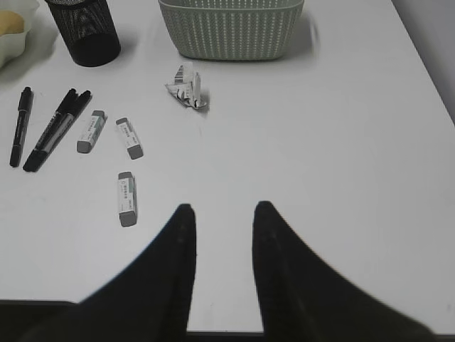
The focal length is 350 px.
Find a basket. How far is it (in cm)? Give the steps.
Pixel: (231, 30)
Edges: (168, 30), (292, 30)
Apparent size = 292 - 168 = 124 px
True size ≈ 16.9 cm
Distance from the camera = focal length * true size / apparent size = 350 * 16.9 / 124 = 47.7 cm
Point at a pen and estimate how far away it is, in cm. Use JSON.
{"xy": [24, 107], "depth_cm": 45.5}
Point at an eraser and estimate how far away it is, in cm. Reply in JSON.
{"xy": [130, 138], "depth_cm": 41.5}
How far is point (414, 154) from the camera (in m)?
0.397
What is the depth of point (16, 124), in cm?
43.8
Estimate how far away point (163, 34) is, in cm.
55.5
